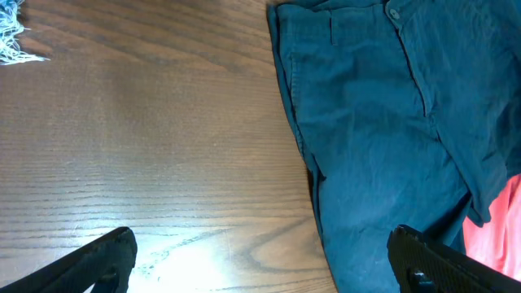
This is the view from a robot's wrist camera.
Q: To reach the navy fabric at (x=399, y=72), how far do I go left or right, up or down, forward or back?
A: 19.9 cm right, 0.0 cm up and 32.1 cm forward
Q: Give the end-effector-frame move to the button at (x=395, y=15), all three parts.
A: 18.9 cm right, 7.6 cm up and 35.0 cm forward
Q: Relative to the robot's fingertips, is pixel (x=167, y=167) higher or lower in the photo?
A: higher
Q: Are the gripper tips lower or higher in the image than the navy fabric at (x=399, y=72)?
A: lower
